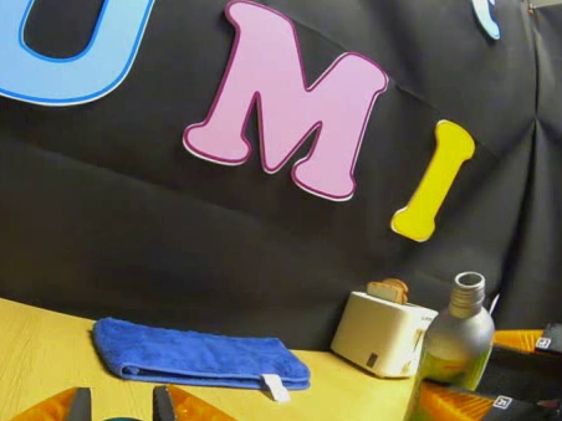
quick check: the small white toaster at <381, 333> or the folded blue towel at <190, 353> closer to cam?
the folded blue towel

the depth at the spot at pixel <250, 174>?
68.7 centimeters

distance from camera to the spot at pixel <56, 250>?
55.7 centimeters

Determine the distance from the small white toaster at <381, 333> to the folded blue towel at <190, 353>.
41.4 centimeters

Compute the depth of the spot at pixel <45, 188> in camera coordinates.
52.9 centimeters

is the spot at pixel <8, 340> further away than 20 centimeters from cam
yes

